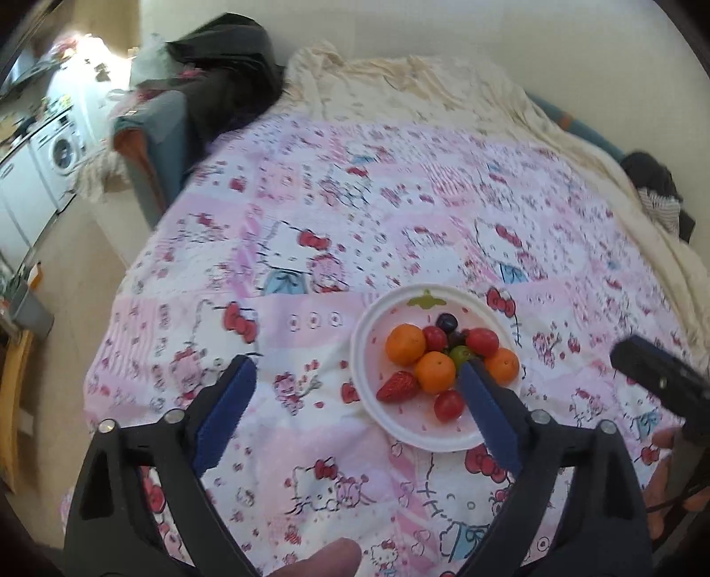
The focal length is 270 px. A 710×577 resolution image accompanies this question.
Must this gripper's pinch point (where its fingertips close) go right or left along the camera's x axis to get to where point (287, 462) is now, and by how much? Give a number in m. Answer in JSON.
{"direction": "left", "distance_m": 0.060}

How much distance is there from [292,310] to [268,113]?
0.757 m

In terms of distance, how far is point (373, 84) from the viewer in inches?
38.67

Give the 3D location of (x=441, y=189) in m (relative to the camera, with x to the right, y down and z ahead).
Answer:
(0.163, -0.184, 0.490)

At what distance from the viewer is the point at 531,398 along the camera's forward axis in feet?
0.840

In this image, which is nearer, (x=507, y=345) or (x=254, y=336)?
(x=254, y=336)

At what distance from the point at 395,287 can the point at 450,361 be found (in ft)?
0.356

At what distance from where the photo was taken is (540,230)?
1.471ft

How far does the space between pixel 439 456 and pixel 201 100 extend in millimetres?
760

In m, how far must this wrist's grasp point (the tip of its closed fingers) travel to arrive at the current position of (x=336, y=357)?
0.153

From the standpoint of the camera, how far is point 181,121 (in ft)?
1.190

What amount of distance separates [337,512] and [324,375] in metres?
0.140

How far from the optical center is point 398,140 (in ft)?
2.077

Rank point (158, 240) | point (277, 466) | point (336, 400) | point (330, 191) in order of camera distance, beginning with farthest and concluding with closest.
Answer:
point (330, 191)
point (158, 240)
point (336, 400)
point (277, 466)

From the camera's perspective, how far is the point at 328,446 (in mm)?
212

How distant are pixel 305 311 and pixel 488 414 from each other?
242mm

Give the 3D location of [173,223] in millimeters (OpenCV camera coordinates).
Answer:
(-253, -84, 308)

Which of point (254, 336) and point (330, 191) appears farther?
point (330, 191)

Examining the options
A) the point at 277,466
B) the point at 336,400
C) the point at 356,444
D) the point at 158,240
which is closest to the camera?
the point at 277,466

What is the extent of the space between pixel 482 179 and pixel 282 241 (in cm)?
44.8

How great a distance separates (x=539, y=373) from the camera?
10.91 inches

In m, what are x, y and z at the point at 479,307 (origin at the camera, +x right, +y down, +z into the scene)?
(0.157, 0.029, 0.323)

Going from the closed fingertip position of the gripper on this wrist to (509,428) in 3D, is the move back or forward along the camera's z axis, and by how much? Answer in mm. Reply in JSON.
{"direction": "back", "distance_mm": 66}

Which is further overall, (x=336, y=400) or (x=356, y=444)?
(x=336, y=400)

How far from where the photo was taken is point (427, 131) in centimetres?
72.1

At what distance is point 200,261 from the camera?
29.8 centimetres

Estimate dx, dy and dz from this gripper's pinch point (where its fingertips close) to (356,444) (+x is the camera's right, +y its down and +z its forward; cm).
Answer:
(-0.1, 11.1, 8.9)
